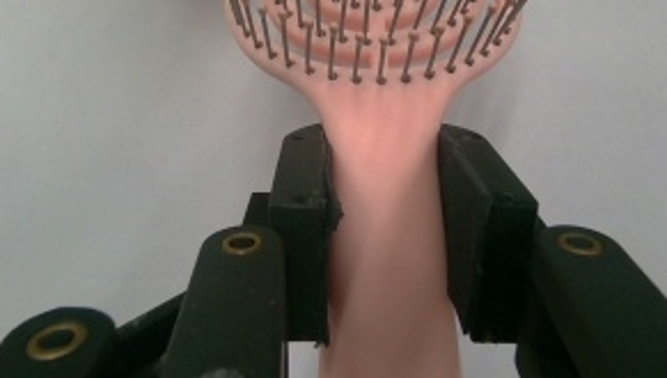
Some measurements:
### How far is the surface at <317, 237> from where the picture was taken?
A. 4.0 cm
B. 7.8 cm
B.

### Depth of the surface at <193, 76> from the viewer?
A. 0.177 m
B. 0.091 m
A.

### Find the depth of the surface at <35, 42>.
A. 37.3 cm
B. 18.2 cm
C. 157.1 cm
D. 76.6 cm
B.

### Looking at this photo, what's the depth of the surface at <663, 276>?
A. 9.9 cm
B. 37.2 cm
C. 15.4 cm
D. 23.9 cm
C.

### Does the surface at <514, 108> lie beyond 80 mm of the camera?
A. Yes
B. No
A.

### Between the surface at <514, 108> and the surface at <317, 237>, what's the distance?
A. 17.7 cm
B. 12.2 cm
B.

